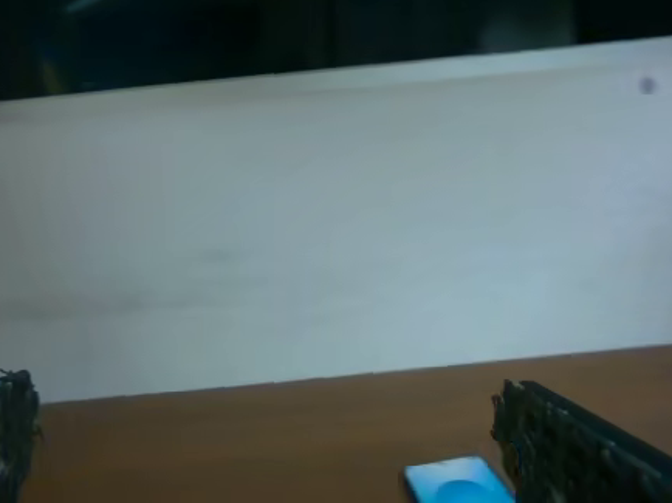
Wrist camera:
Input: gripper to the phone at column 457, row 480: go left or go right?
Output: right
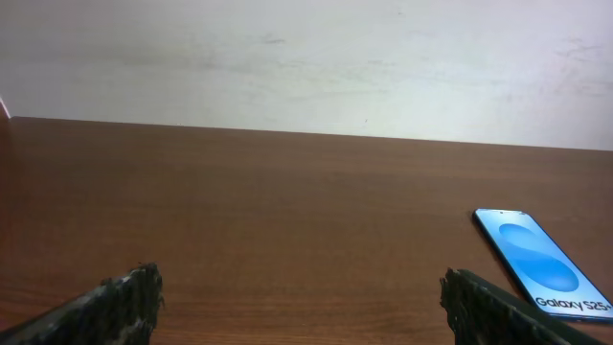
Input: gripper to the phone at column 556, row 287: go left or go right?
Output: right
